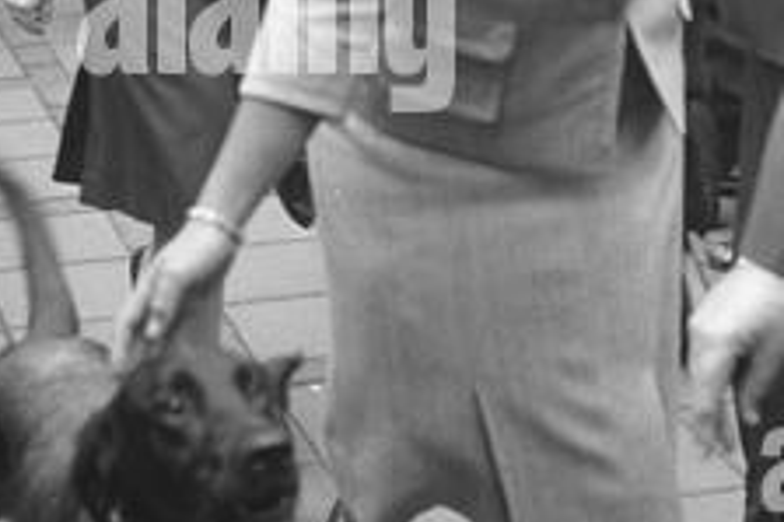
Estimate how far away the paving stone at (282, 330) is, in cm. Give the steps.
Edge pixels: (226, 326), (328, 325)
Actual span ≈ 22.9 cm
Span in the image = √((328 − 226)² + (326 − 325)²) = 102 px
Focal length ≈ 2290 px
Depth = focal length × actual span / span in the image = 2290 × 22.9 / 102 = 514.1 cm
